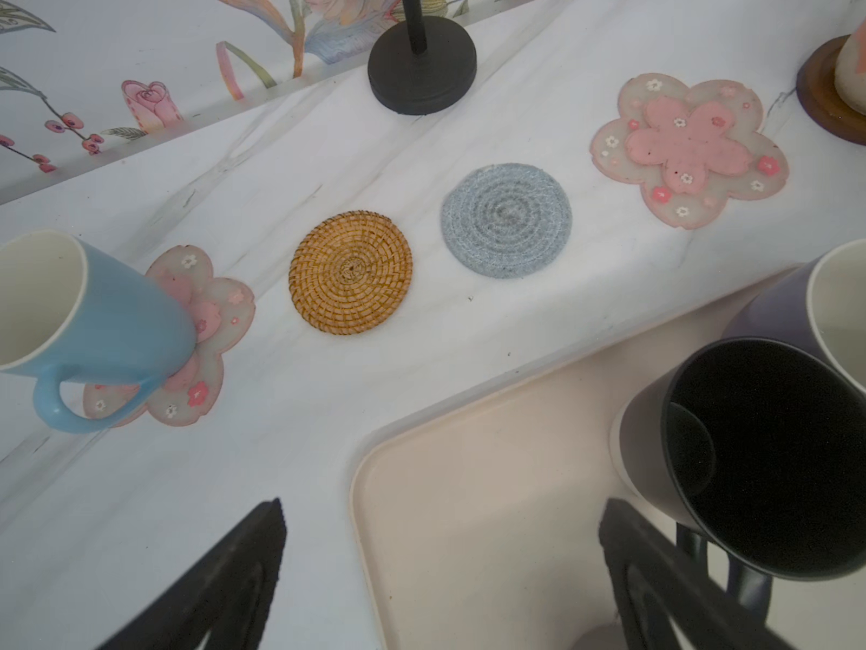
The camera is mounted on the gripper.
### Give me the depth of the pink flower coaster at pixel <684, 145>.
About 12.5 inches.

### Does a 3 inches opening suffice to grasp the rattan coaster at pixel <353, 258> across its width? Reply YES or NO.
NO.

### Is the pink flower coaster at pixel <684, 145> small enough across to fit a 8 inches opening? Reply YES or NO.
YES.

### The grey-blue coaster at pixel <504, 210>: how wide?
About 4.3 inches.

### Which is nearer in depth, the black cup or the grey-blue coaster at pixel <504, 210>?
The black cup.

